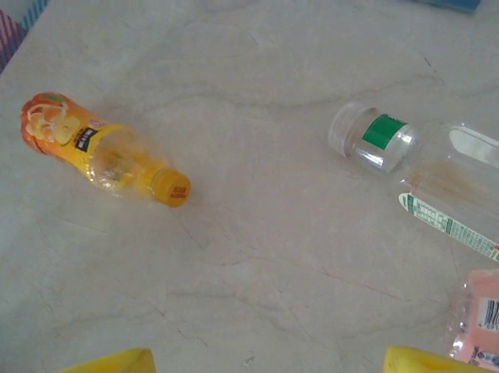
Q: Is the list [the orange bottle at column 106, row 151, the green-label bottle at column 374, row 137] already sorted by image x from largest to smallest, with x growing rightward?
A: no
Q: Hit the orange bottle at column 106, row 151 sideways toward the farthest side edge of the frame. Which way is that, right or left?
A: right
